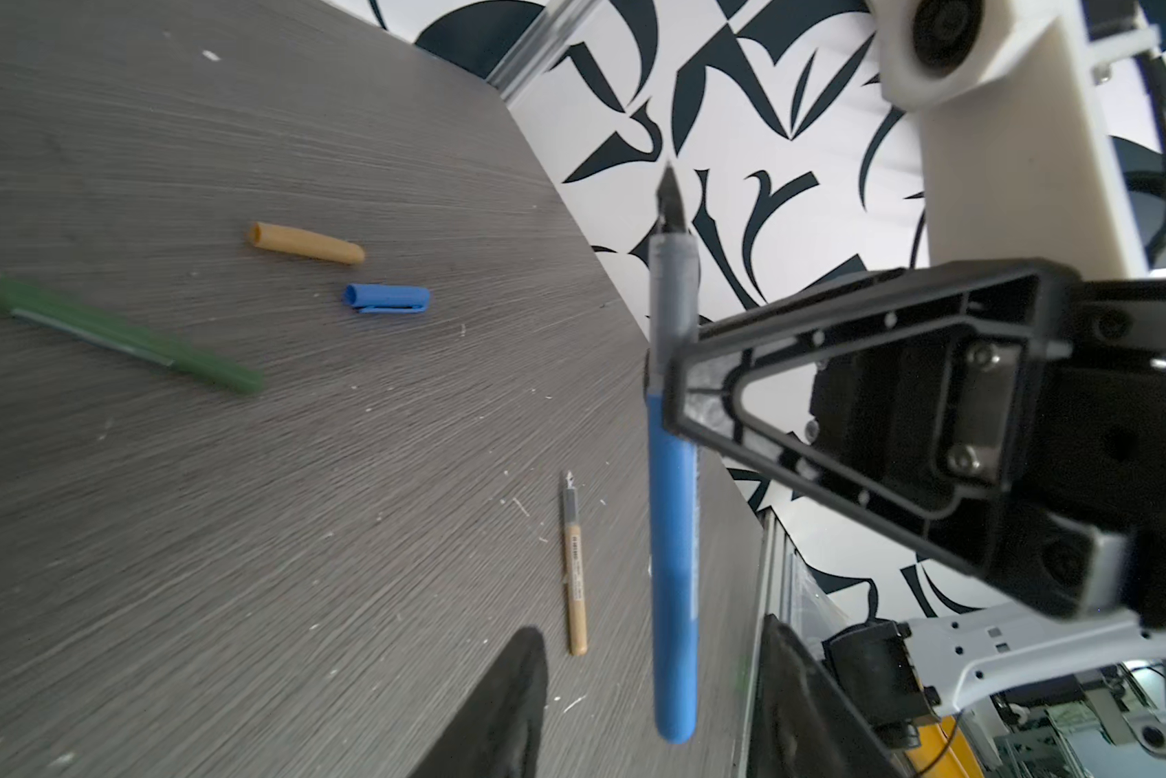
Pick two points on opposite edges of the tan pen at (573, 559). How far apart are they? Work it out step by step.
Real size: about 12.5 cm
Edge pixels: (569, 472), (579, 654)
Apparent size = sqrt((579 - 569)^2 + (654 - 472)^2) = 182 px
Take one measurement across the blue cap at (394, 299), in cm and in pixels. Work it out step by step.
Real size: about 5.3 cm
Edge pixels: (343, 298), (429, 301)
Apparent size = sqrt((429 - 343)^2 + (301 - 298)^2) = 86 px
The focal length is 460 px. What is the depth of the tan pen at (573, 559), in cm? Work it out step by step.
Distance = focal length * real size / apparent size = 460 * 12.5 / 182 = 31.6 cm
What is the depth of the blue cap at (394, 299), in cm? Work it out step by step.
Distance = focal length * real size / apparent size = 460 * 5.3 / 86 = 28.3 cm
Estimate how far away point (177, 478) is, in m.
0.183
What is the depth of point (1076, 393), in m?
0.096
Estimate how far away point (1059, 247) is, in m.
0.110
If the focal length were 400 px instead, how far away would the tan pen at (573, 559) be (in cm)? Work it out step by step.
Distance = focal length * real size / apparent size = 400 * 12.5 / 182 = 27.5 cm
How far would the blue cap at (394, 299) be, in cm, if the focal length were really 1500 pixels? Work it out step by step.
Distance = focal length * real size / apparent size = 1500 * 5.3 / 86 = 92.4 cm
